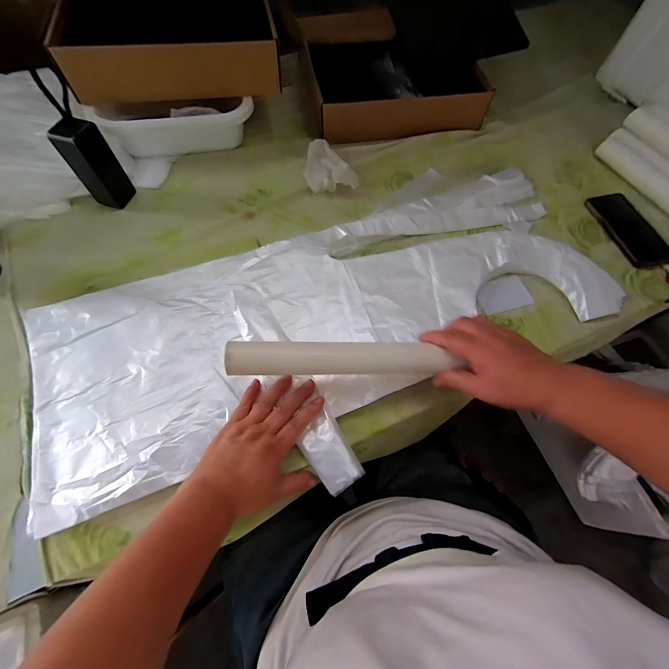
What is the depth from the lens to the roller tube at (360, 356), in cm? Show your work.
Edge pixels: (223, 358), (459, 358)
Physical span across the view ≈ 27.9 cm
Span in pixels = 459 - 223 = 236 px
Focal length ≈ 320 px
Distance from the camera = focal length × physical span / span in pixels = 320 × 27.9 / 236 = 37.8 cm
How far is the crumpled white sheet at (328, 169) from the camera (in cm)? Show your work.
Edge pixels: (304, 175), (357, 175)
Physical span across the view ≈ 10.4 cm
Span in pixels = 357 - 304 = 53 px
Distance from the camera = focal length × physical span / span in pixels = 320 × 10.4 / 53 = 62.8 cm
